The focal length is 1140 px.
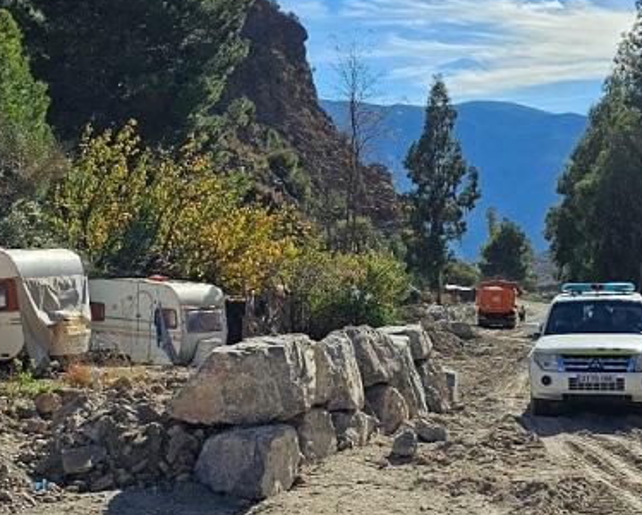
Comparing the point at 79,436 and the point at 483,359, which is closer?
the point at 79,436

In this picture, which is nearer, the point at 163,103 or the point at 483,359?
the point at 483,359

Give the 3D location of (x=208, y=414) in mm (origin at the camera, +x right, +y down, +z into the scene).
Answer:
(-1091, 1526, 10994)

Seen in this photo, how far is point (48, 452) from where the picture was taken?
11511mm

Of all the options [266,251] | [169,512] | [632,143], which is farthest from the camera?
[632,143]

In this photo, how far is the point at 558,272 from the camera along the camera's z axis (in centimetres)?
5695

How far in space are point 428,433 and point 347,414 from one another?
1.01 m

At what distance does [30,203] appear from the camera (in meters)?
25.1

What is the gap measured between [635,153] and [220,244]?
2573cm

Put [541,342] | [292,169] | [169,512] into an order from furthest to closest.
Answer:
[292,169] > [541,342] > [169,512]

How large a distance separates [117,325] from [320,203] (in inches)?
1362

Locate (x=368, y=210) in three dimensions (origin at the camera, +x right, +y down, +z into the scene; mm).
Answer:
(2867, -2899, 71265)

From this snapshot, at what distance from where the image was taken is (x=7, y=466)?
11177 millimetres

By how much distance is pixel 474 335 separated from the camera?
123 feet

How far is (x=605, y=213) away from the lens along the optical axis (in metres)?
47.9

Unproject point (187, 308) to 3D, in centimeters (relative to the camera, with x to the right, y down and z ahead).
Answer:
(-249, 95, 2126)

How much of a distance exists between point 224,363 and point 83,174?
16009 mm

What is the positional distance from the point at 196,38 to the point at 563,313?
23.9 meters

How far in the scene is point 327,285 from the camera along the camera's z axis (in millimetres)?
28760

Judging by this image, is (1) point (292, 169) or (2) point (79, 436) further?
(1) point (292, 169)

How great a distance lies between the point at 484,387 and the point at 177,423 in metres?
11.9

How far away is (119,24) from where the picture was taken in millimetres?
38013

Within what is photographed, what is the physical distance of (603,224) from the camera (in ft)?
158
